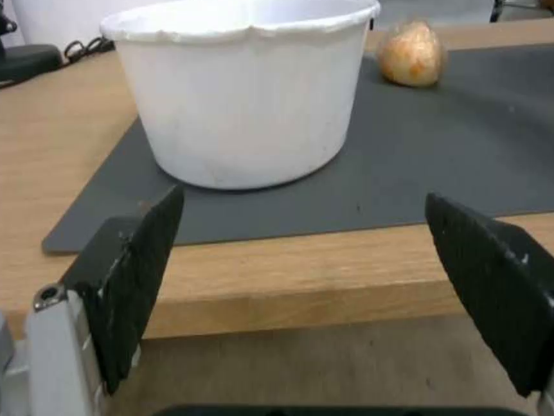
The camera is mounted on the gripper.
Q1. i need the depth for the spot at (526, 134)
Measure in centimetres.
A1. 29.7cm.

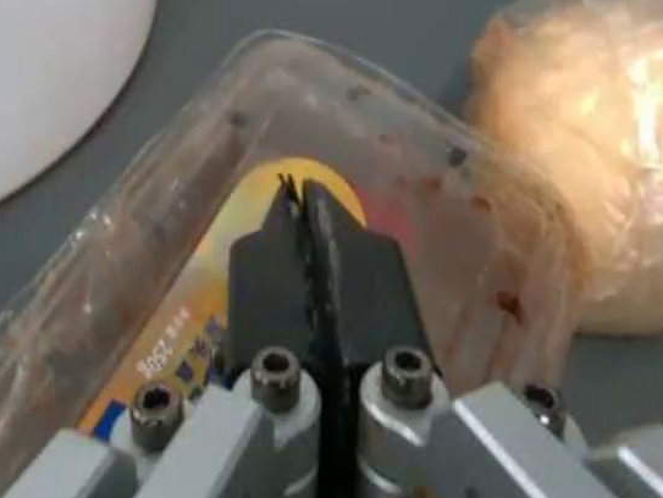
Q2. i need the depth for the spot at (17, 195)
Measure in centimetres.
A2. 19.2cm.

